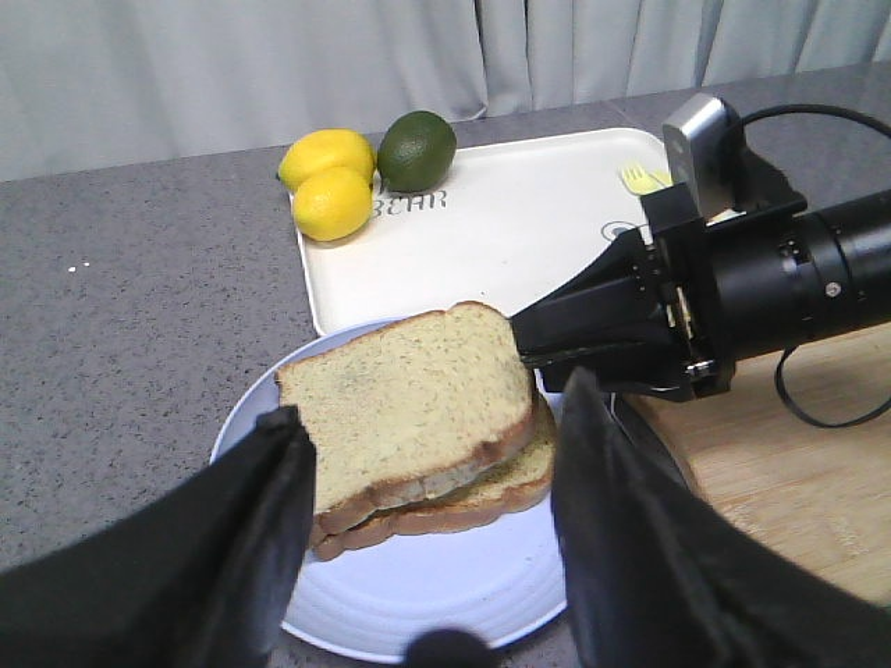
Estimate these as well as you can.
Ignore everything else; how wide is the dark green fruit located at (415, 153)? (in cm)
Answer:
6
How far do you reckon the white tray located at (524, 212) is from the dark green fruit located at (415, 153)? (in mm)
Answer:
111
